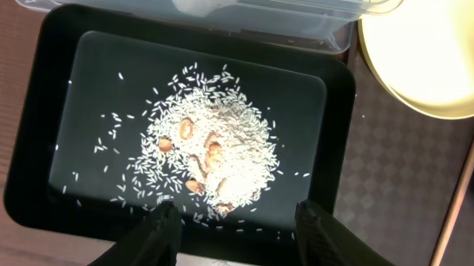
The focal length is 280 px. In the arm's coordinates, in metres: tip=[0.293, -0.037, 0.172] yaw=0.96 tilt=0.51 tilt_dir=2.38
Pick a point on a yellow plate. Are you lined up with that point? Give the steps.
Yellow plate: at (436, 44)
Spot straight below the gripper: (218, 159)
Error right in the image: about 0.221 m
Error up in the image: about 0.118 m
Image right, in the arm's axes = (cos(yaw), sin(yaw)) = (cos(0.96), sin(0.96)) = (0.574, 0.819)
Image up, in the arm's axes = (-sin(yaw), cos(yaw)) = (-0.819, 0.574)
Move = error right * image right + error up * image up = 0.221 * (0.574, 0.819) + 0.118 * (-0.819, 0.574) = (0.030, 0.249) m
New position = tip + move = (0.293, -0.037) + (0.030, 0.249) = (0.323, 0.212) m
Length of the move = sqrt(0.030^2 + 0.249^2) = 0.251 m
Lined up (within 0.02 m)? 0.251 >= 0.02, so no
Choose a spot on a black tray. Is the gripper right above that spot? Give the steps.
Black tray: at (98, 44)
Spot straight below the gripper: (218, 159)
Error right in the image: about -0.116 m
Error up in the image: about 0.108 m
Image right, in the arm's axes = (cos(yaw), sin(yaw)) = (cos(0.96), sin(0.96)) = (0.574, 0.819)
Image up, in the arm's axes = (-sin(yaw), cos(yaw)) = (-0.819, 0.574)
Move = error right * image right + error up * image up = -0.116 * (0.574, 0.819) + 0.108 * (-0.819, 0.574) = (-0.155, -0.033) m
New position = tip + move = (0.293, -0.037) + (-0.155, -0.033) = (0.138, -0.070) m
Length of the move = sqrt((-0.155)^2 + (-0.033)^2) = 0.158 m
Lined up (within 0.02 m)? 0.158 >= 0.02, so no
